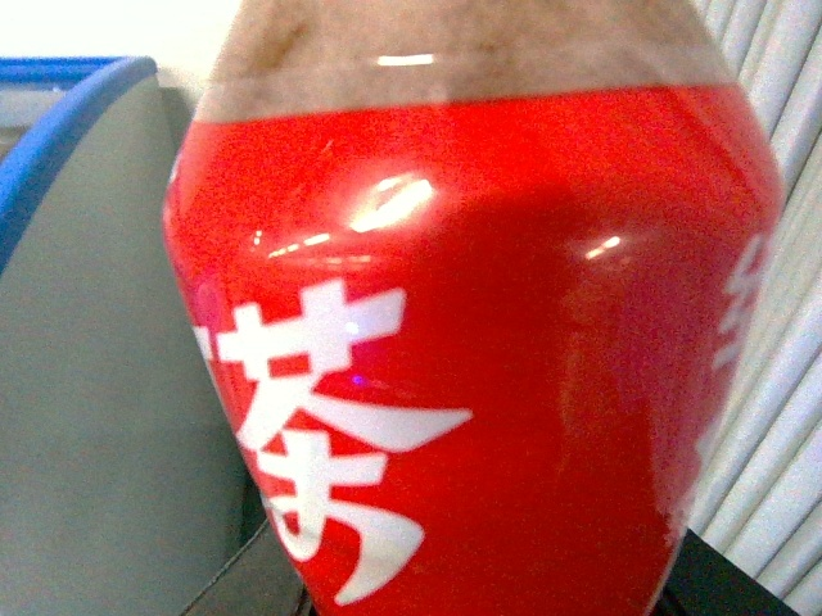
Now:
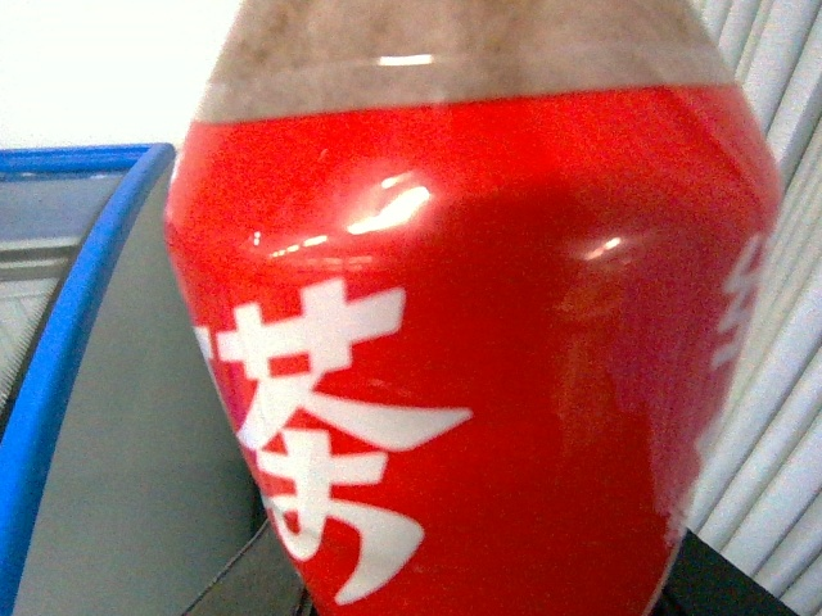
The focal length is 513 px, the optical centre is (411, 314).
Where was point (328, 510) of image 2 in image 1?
moved
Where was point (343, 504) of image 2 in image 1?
moved
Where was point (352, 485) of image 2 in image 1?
moved
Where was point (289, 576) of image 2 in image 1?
on the gripper
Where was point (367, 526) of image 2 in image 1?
moved
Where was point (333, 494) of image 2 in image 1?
moved
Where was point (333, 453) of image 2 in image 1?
moved
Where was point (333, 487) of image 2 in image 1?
moved
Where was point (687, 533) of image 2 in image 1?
on the gripper
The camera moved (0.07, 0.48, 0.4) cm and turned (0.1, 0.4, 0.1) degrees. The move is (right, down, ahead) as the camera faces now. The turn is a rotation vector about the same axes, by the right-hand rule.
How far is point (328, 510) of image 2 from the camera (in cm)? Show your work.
Same point in image 1: it moved, so can't triangulate
Depth ≈ 6.6 cm
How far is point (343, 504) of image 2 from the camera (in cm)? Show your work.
Same point in image 1: it moved, so can't triangulate
Depth ≈ 6.5 cm
